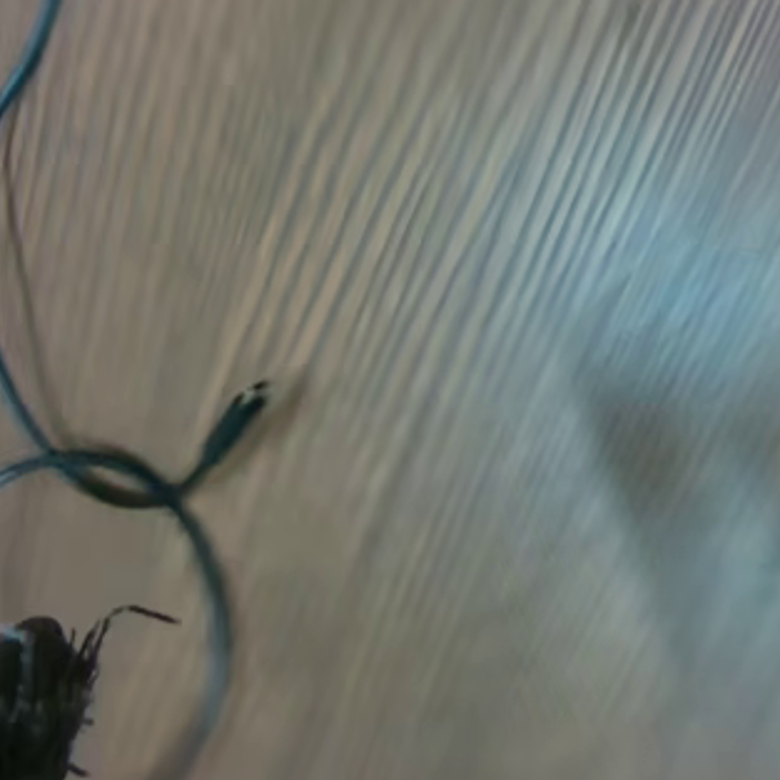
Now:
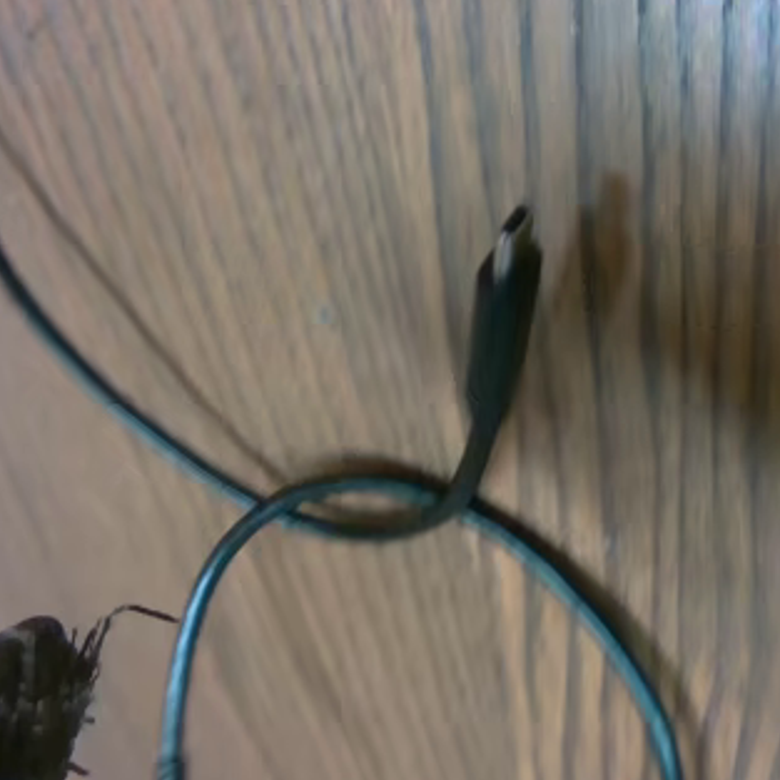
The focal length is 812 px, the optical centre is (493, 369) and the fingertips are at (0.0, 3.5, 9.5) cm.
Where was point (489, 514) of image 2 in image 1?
[182, 516]
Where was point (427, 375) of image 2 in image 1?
[188, 427]
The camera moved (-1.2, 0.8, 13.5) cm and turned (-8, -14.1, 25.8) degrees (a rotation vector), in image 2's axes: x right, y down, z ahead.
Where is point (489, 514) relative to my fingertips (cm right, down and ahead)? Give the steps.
Same point in image 1: (182, 516)
Lens distortion: small
Corrected for the turn = (182, 516) rotated by (8, 14.1, -25.8) degrees = (456, 469)
Shift in y = 469 - 514 = -45 px
Pixels from centre = 469 - 369 = 100 px
Depth = (focal length × move down - pixels from centre × move ahead) / shift = (812 × 0.8 - 100 × 13.5) / (-45) = (649.6 - 1350) / (-45) = -700.4 / (-45) = 15.6 cm
Right of the camera = (x - centre x) × depth / focal length = (489 - 493) × 15.6 / 812 = -0.1 cm
Down from the camera = (y - centre y) × depth / focal length = (514 - 369) × 15.6 / 812 = 2.8 cm
Offset = (right, down, depth) - fingertips = (-0.1, 2.8, 15.6) - (0.0, 3.5, 9.5) = (-0.1, -0.7, 6.1) cm
Between the fingers? no
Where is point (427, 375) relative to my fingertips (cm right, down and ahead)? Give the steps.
Same point in image 1: (188, 427)
Lens distortion: small, but there's too little parallax to triangulate reliably
Estimated depth ≈ 15.1 cm
Right of the camera = (x - centre x) × depth / focal length = (427 - 493) × 15.1 / 812 = -1.2 cm
Down from the camera = (y - centre y) × depth / focal length = (375 - 369) × 15.1 / 812 = 0.1 cm
Offset = (right, down, depth) - fingertips = (-1.2, 0.1, 15.1) - (0.0, 3.5, 9.5) = (-1.2, -3.4, 5.6) cm
Between the fingers? no
